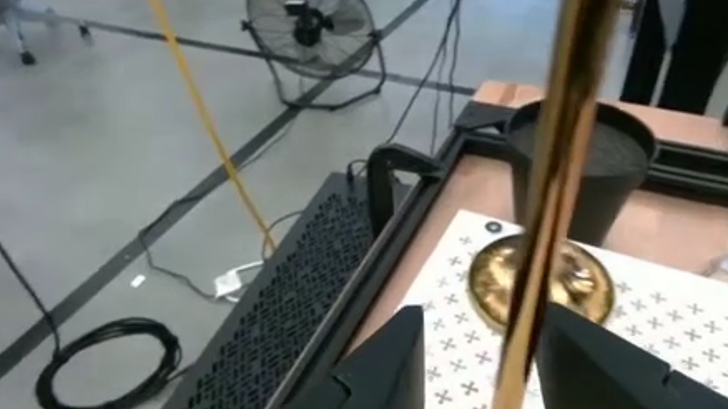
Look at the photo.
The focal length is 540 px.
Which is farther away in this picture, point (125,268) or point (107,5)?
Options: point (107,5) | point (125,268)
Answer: point (107,5)
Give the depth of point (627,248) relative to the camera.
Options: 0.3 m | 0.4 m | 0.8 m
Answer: 0.4 m
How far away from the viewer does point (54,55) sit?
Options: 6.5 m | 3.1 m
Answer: 3.1 m
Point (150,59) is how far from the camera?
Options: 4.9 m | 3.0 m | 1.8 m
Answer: 3.0 m
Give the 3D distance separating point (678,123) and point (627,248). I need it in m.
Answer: 0.2 m.
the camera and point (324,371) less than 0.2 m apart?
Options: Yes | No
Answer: No
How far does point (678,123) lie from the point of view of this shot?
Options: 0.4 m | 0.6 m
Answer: 0.6 m
